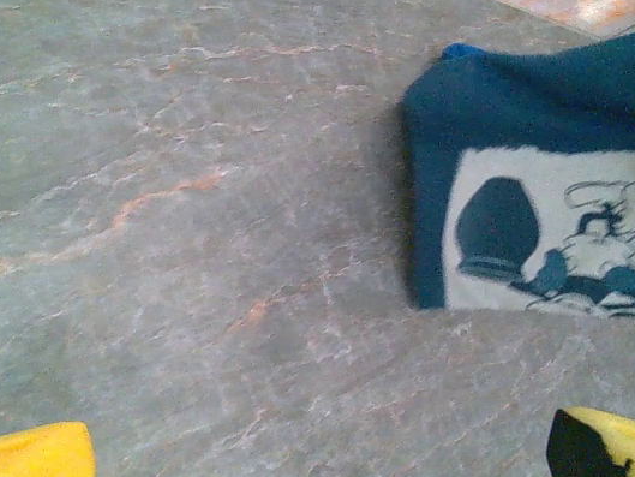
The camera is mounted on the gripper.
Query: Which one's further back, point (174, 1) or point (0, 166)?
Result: point (174, 1)
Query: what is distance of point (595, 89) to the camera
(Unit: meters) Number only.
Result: 0.288
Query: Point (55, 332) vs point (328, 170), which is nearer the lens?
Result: point (55, 332)
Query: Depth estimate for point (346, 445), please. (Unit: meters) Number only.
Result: 0.359
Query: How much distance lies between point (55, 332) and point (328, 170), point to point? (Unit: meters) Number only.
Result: 0.234
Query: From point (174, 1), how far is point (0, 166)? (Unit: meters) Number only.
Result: 0.174
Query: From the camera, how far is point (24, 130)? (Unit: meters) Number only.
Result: 0.290
